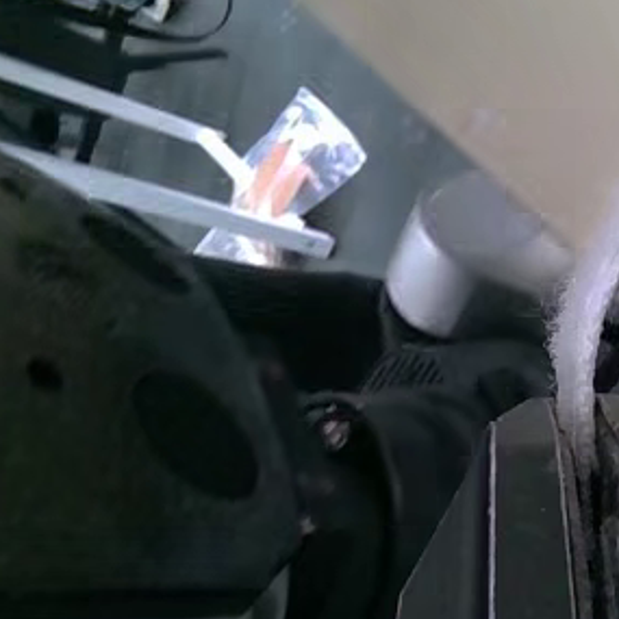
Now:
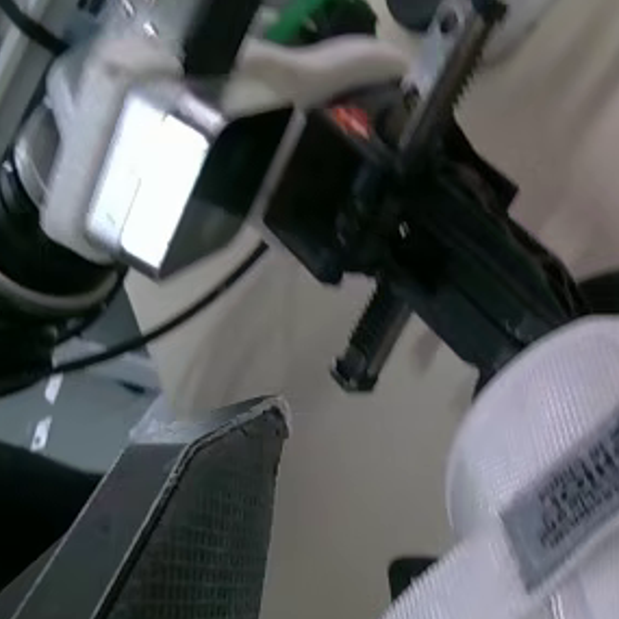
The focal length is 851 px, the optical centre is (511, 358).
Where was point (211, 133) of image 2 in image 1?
out of view
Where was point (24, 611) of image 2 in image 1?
on the gripper
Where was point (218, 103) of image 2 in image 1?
out of view
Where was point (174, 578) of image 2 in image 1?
on the gripper
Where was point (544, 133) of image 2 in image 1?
out of view
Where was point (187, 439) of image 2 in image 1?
on the gripper
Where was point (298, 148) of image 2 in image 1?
out of view
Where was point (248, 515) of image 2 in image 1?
on the gripper
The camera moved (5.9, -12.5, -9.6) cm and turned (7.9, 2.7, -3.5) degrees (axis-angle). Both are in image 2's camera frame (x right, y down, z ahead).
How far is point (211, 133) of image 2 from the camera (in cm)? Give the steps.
In image 1: out of view, so can't triangulate
Depth by eye ≈ 16.9 cm
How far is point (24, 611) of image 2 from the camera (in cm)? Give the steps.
In image 1: it moves with the camera, so can't triangulate
Depth by eye ≈ 6.2 cm
